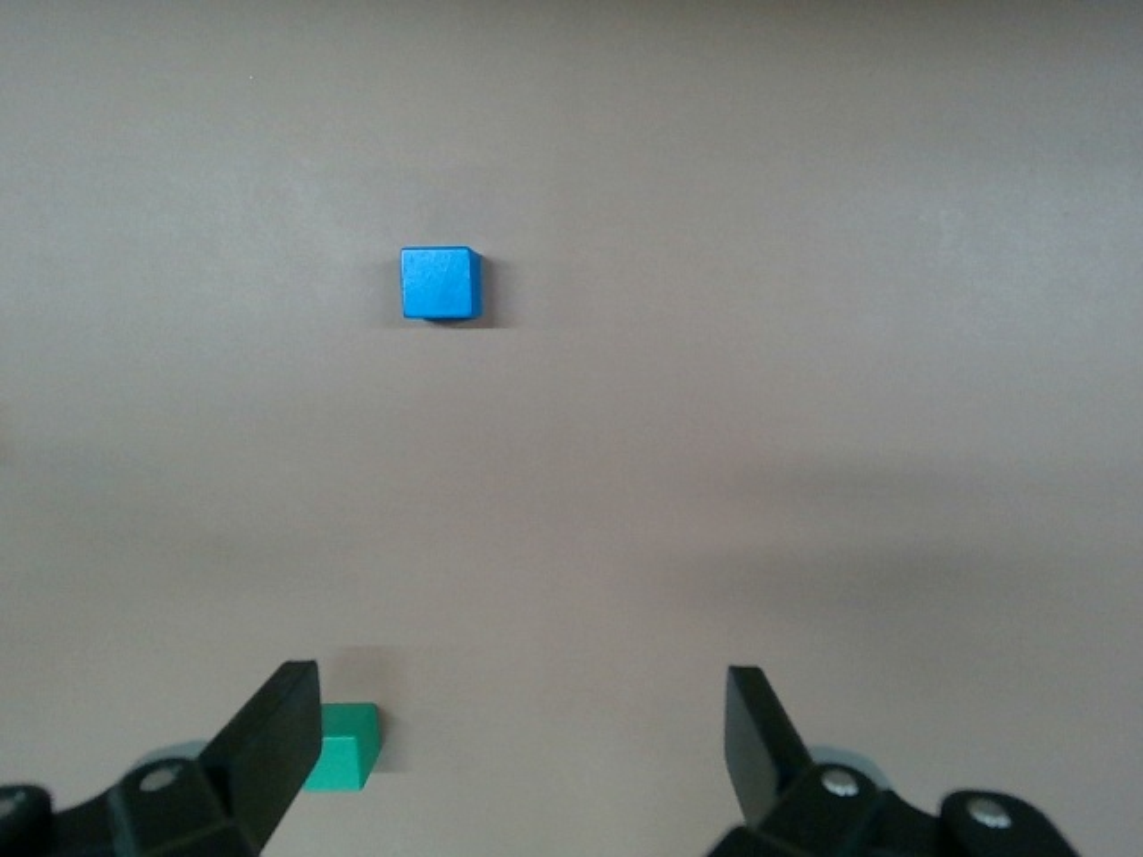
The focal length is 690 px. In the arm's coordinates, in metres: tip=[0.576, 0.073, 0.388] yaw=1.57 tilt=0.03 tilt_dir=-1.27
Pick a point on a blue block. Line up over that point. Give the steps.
Blue block: pixel (438, 275)
Spot straight below the gripper: (573, 444)
Gap right in the image ≈ -0.092 m
Gap up in the image ≈ 0.128 m
Image right, in the arm's axes = (cos(yaw), sin(yaw)) = (cos(1.57), sin(1.57)) = (0.001, 1.000)
Image up, in the arm's axes = (-sin(yaw), cos(yaw)) = (-1.000, 0.001)
Move = gap right · image right + gap up · image up = -0.092 · (0.001, 1.000) + 0.128 · (-1.000, 0.001) = (-0.128, -0.092) m
New position = tip + move = (0.576, 0.073) + (-0.128, -0.092) = (0.448, -0.019) m
Length of the move = √((-0.128)² + (-0.092)²) = 0.158 m
Lined up to begin with (within 0.02 m)? 0.158 ≥ 0.02, so no
